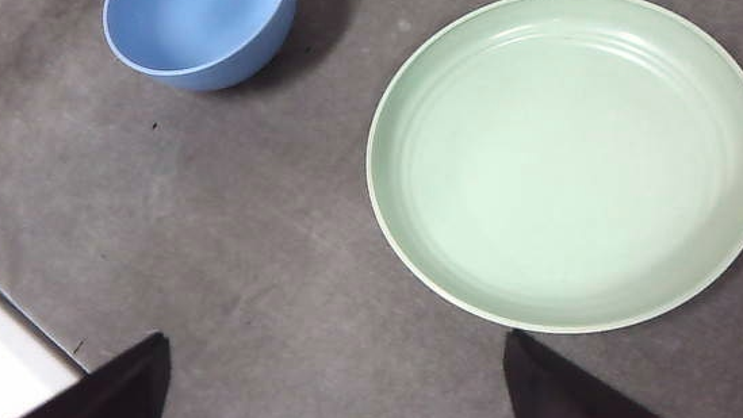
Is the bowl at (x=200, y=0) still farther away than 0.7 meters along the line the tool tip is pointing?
No.

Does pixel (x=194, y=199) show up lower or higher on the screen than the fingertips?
Higher.

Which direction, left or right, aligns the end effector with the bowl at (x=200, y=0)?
Left.

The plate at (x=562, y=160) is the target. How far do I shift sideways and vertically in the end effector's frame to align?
0.124 meters to the right / 0.027 meters down.

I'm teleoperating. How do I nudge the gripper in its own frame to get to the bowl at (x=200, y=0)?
0.100 meters to the left / 0.050 meters up / 0.372 meters forward.

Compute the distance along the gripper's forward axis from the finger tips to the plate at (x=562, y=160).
Approximately 0.220 meters.

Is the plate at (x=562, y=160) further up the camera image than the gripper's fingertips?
Yes.

